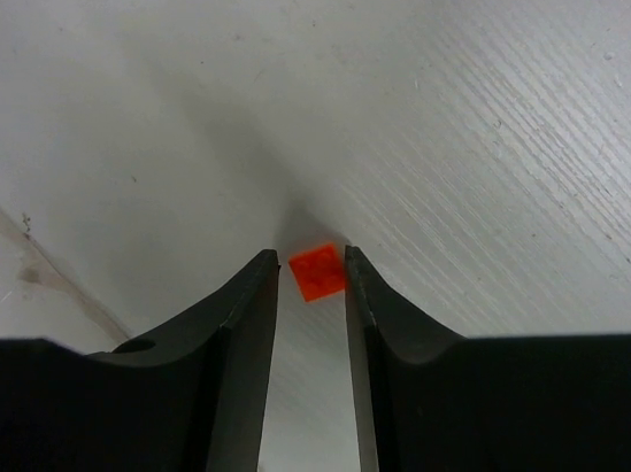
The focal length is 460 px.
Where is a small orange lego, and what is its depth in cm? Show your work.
Location: (317, 268)
Endpoints: (311, 250), (326, 295)
Apparent size = √((326 − 311)² + (295 − 250)²) = 47 px
Actual size ≈ 1.6 cm
Distance from the camera = focal length × actual size ÷ apparent size = 460 × 1.6 ÷ 47 = 15.7 cm
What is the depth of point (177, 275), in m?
0.16
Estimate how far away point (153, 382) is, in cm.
4.6
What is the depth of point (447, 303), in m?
0.15
